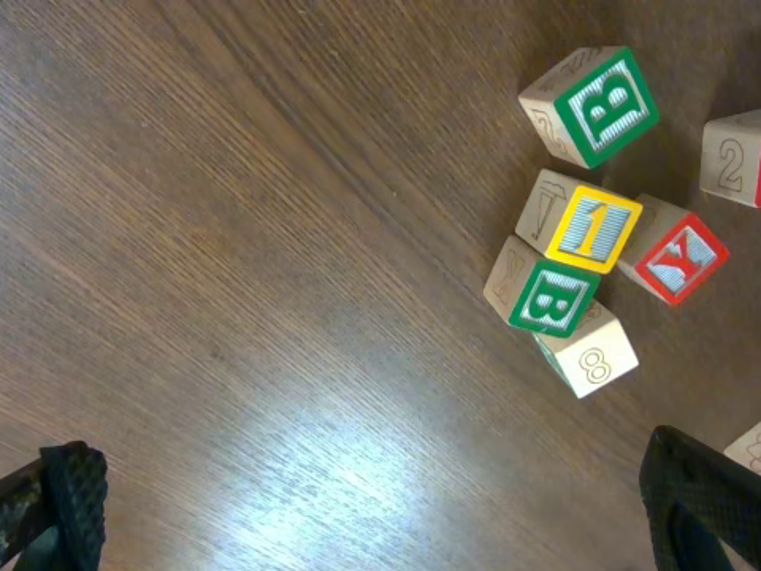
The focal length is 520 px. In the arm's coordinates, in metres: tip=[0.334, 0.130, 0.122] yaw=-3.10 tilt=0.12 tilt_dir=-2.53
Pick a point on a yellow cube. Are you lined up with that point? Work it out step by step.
Yellow cube: pixel (592, 227)
Going straight down, the gripper lands at: (323, 247)
Gap right in the picture: about 0.101 m
Gap up in the picture: about 0.016 m
Picture right, in the arm's axes = (cos(yaw), sin(yaw)) = (cos(-3.10), sin(-3.10)) = (-0.999, -0.042)
Picture up, in the arm's axes = (-sin(yaw), cos(yaw)) = (0.042, -0.999)
Move = gap right * picture right + gap up * picture up = 0.101 * (-0.999, -0.042) + 0.016 * (0.042, -0.999) = (-0.100, -0.020) m
New position = tip + move = (0.334, 0.130) + (-0.100, -0.020) = (0.234, 0.110) m
Length of the move = sqrt((-0.100)^2 + (-0.020)^2) = 0.102 m
Lined up (within 0.02 m)? 0.102 >= 0.02, so no
